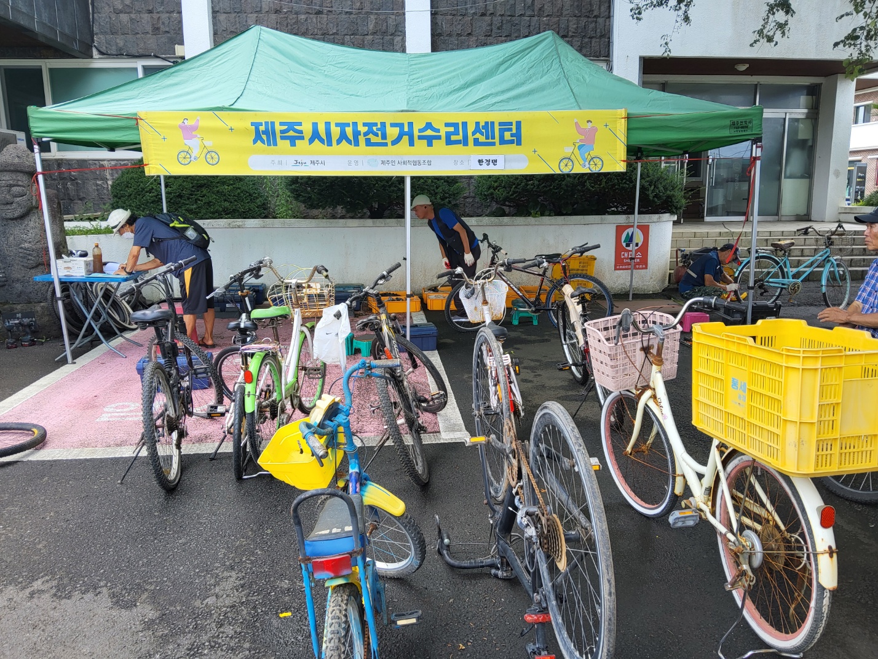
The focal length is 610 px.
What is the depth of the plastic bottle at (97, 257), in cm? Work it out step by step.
Opposite edges: (96, 242), (98, 272)
True size ≈ 36.2 cm
Apparent size = √((98 - 96)² + (272 - 242)²) = 30 px
Distance = focal length × true size / apparent size = 610 × 36.2 / 30 = 736.1 cm
